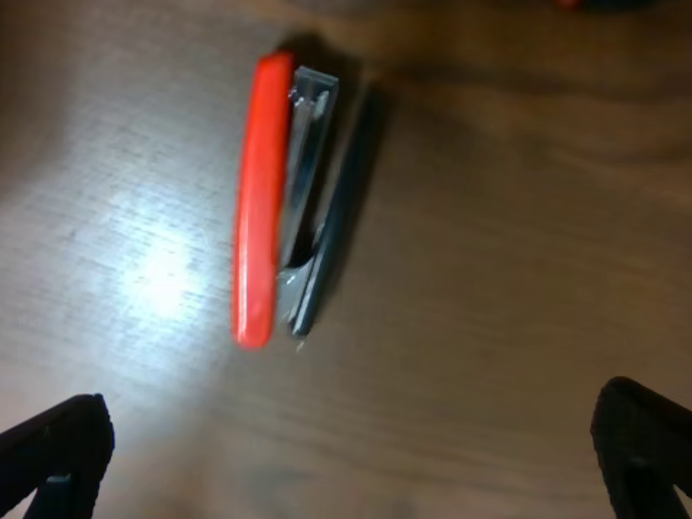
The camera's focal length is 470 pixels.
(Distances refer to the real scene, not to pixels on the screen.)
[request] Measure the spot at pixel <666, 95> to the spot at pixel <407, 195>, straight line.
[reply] Taking depth into account, the spot at pixel <666, 95> and the spot at pixel <407, 195> are 9.3 centimeters apart.
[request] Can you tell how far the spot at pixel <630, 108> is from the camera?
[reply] The distance from the camera to the spot at pixel <630, 108> is 16.1 centimeters.
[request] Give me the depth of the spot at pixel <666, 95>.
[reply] The range from the camera to the spot at pixel <666, 95> is 15.9 centimeters.
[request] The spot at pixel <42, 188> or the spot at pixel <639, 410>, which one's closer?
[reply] Of the spot at pixel <639, 410> and the spot at pixel <42, 188>, the shallower in depth is the spot at pixel <639, 410>.
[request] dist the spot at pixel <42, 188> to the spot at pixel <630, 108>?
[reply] The estimated distance from the spot at pixel <630, 108> to the spot at pixel <42, 188> is 21.5 centimeters.
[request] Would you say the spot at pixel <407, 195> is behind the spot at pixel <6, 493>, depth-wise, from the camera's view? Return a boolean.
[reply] True
